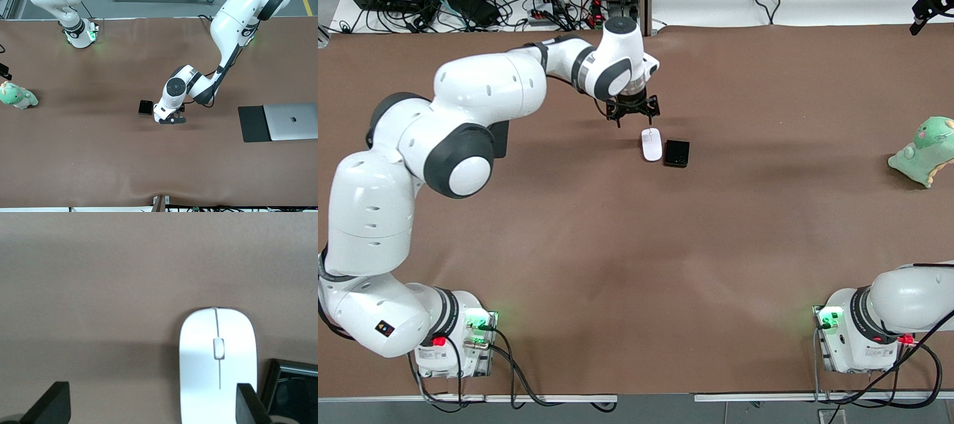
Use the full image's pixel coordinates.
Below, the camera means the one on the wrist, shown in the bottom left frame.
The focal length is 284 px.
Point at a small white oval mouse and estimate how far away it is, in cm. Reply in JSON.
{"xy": [217, 371], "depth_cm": 20.3}
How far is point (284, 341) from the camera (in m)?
0.224
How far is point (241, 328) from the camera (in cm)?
20.3
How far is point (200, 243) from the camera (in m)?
0.206
